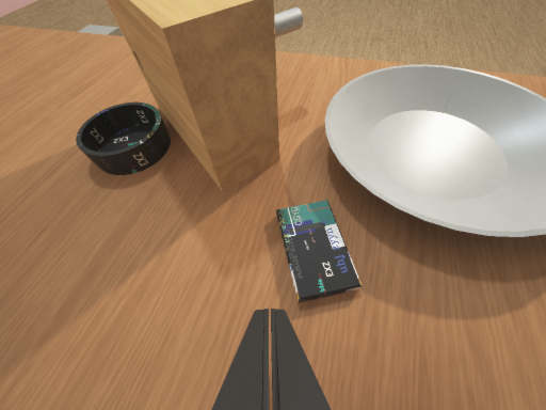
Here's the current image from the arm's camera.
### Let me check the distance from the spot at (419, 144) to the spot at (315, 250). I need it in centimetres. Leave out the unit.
12.0

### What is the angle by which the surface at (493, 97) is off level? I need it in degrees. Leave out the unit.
34

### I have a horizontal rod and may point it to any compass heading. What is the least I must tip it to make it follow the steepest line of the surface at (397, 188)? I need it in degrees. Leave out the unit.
29

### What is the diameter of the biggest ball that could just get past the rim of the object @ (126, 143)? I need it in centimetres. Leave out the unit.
5.5

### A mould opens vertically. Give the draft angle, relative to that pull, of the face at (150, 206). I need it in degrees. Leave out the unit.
90

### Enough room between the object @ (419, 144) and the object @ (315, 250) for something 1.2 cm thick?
yes

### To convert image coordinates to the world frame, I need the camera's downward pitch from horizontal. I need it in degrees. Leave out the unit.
56

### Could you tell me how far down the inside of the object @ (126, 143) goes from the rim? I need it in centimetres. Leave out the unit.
1.9

